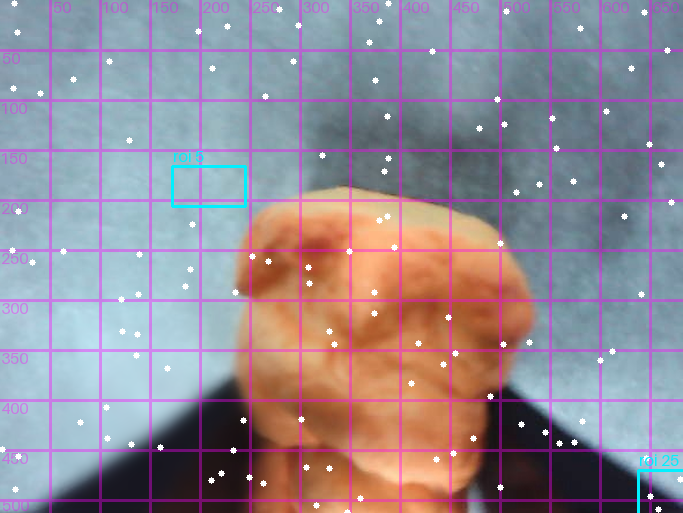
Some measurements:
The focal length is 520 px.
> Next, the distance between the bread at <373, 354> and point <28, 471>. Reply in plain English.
Somewhere around 6.3 in.
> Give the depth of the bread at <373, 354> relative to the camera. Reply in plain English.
Close to 3.1 in.
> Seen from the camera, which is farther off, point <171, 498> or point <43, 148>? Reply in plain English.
Point <43, 148>, it's more distant.
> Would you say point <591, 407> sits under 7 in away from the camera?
yes
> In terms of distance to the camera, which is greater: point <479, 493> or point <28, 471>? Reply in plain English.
Point <28, 471> is the farther one.
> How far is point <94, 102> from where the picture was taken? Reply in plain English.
About 5.1 in.
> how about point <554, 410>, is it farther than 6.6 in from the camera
no
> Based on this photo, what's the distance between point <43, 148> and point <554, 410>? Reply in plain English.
Close to 5.7 in.
